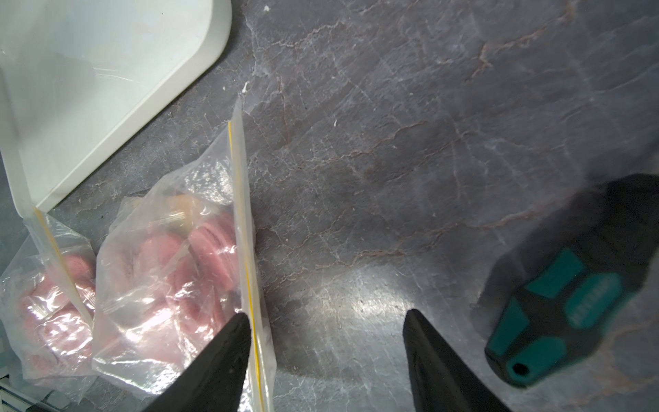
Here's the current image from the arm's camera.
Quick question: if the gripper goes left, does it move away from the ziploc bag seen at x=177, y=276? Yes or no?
no
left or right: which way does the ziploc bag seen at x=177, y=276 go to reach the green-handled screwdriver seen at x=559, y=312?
right
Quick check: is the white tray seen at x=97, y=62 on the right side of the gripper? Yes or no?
no
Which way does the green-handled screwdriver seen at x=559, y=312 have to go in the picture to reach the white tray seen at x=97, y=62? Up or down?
up
